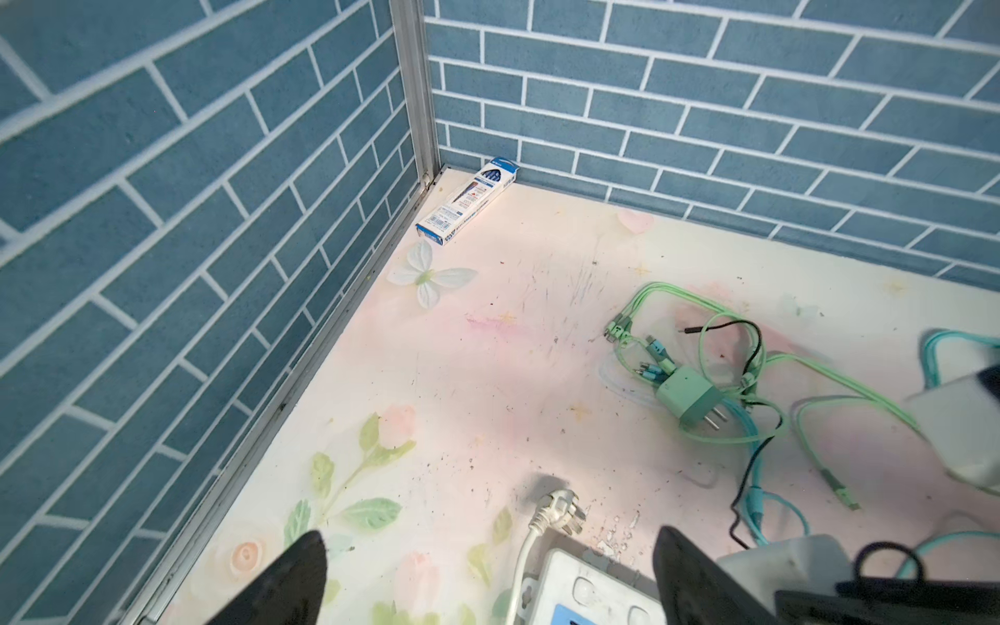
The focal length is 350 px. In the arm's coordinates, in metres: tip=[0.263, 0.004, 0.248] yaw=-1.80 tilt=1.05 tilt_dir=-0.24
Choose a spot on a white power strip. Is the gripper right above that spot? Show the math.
White power strip: at (578, 595)
Where the gripper would land: (474, 576)
Error right in the picture ≈ 0.079 m
Error up in the picture ≈ -0.012 m
Picture right, in the arm's axes = (cos(yaw), sin(yaw)) = (cos(-1.80), sin(-1.80)) = (-0.227, -0.974)
Picture up, in the arm's axes = (-sin(yaw), cos(yaw)) = (0.974, -0.227)
Move = error right × picture right + error up × picture up = 0.079 × (-0.227, -0.974) + (-0.012) × (0.974, -0.227) = (-0.030, -0.074) m
Target = tip + move = (0.263, 0.004) + (-0.030, -0.074) = (0.233, -0.070) m
Length of the move = √((-0.030)² + (-0.074)²) = 0.080 m
Lined up (within 0.02 m)? 0.080 ≥ 0.02, so no
